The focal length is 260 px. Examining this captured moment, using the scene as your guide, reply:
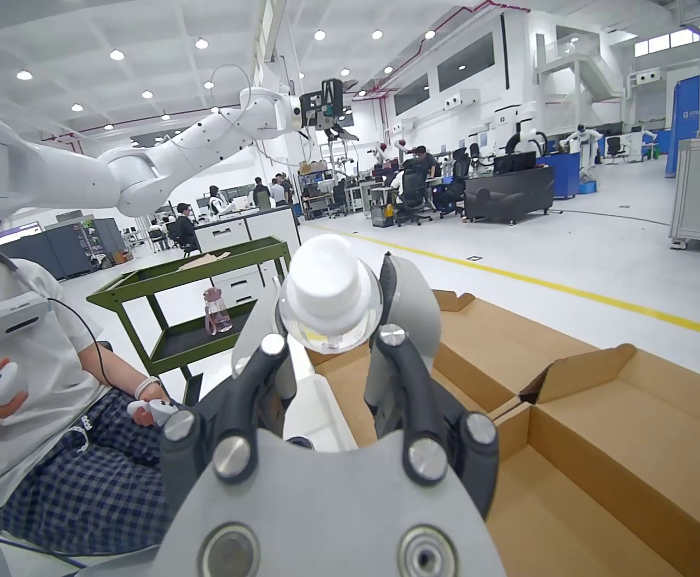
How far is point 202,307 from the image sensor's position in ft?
9.276

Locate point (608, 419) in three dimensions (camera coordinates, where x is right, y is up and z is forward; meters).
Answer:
(0.319, -0.166, 0.276)

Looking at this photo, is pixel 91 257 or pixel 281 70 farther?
pixel 91 257

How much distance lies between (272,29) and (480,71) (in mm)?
4556

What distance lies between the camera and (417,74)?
6.332m

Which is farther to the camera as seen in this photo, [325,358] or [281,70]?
[281,70]

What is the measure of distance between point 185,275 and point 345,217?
6133 millimetres

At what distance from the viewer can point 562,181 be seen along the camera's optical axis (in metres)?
3.914

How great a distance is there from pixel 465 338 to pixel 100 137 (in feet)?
29.335

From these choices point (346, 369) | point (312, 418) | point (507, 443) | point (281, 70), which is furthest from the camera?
point (281, 70)

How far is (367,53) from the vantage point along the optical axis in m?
5.343

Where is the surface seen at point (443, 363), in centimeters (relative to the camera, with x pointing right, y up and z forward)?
(18.3, -15.0, 45.5)

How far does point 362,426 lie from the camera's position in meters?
0.408

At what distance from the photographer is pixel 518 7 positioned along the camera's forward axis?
383.1cm

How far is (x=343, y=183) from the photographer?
645.1 cm

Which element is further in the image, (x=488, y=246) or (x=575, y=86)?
(x=575, y=86)

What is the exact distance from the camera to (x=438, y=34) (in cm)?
508.8

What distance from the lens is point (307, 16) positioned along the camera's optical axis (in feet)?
12.707

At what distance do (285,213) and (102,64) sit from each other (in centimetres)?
484.0

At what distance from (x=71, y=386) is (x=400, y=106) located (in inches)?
326.84

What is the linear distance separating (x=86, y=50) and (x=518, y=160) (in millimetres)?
6440

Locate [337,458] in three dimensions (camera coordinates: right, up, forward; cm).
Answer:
(-0.1, -4.1, 5.8)

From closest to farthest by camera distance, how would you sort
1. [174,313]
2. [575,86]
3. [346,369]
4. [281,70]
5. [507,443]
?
[507,443], [346,369], [174,313], [281,70], [575,86]
